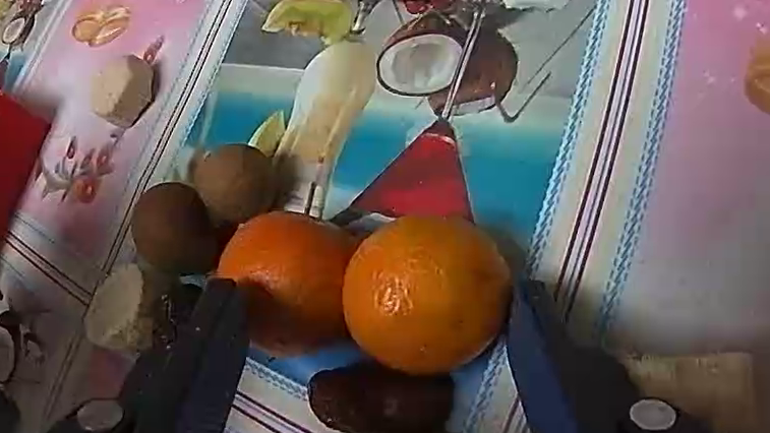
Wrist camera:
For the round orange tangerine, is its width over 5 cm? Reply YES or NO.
NO
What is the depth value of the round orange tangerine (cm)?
10.8 cm
